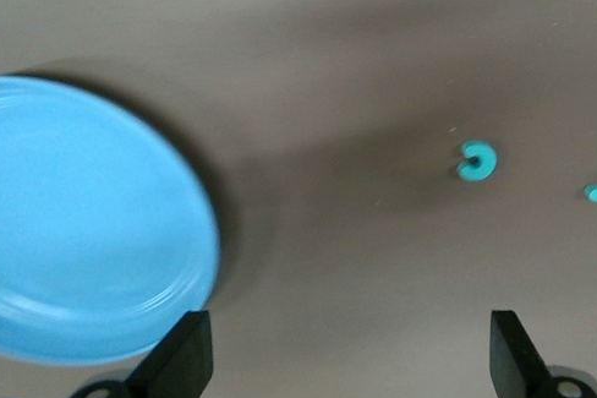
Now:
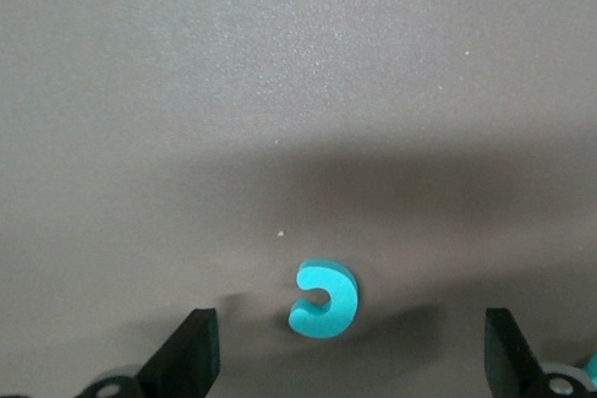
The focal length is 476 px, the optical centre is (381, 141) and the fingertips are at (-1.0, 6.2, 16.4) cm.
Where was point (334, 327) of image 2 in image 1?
[483, 174]
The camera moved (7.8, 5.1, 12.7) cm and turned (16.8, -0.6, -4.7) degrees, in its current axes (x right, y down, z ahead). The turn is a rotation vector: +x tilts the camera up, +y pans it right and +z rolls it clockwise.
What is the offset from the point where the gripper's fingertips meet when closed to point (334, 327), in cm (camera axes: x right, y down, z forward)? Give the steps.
Same point in image 1: (483, 174)
Lens distortion: small
With the camera's turn undone = (483, 174) rotated by (-16.8, 0.6, 4.7) degrees = (486, 331)
Parallax in x = 486 − 334 = 152 px
Pixels from centre = 486 − 381 = 105 px
Depth = (focal length × move right − pixels from centre × move ahead) / parallax = (476 × 7.8 − 105 × 12.7) / 152 = (3712.8 − 1333.5) / 152 = 2379.3 / 152 = 15.7 cm
Right of the camera = (x − centre x) × depth / focal length = (334 − 381) × 15.7 / 476 = -1.6 cm
Down from the camera = (y − centre y) × depth / focal length = (327 − 141) × 15.7 / 476 = 6.1 cm
From the fingertips = (right, down, depth) − fingertips = (-1.6, 6.1, 15.7) − (-1.0, 6.2, 16.4) = (-0.6, -0.1, -0.7) cm
Would closing now pinch that exact spot? yes
